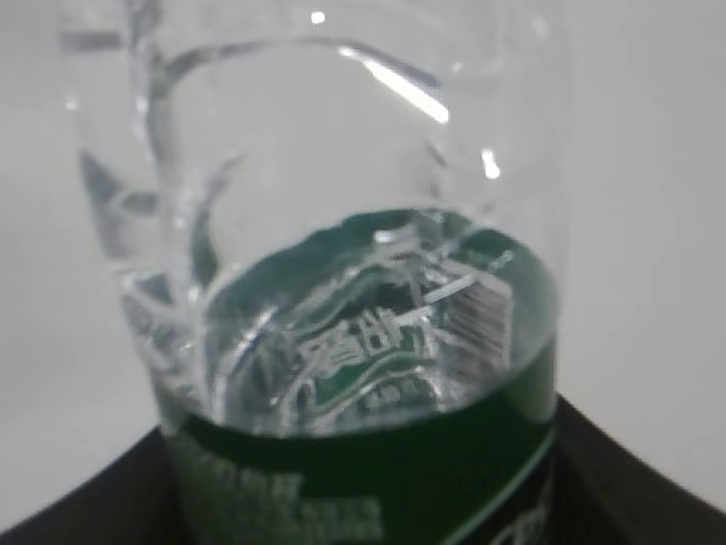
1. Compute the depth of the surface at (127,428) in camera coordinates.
approx. 343 mm
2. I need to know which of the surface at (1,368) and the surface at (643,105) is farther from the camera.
the surface at (643,105)
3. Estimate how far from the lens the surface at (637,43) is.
approx. 348 mm
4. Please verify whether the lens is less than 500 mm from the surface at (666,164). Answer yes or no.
yes
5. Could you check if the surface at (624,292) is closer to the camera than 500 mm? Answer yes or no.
yes
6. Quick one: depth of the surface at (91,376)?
approx. 320 mm
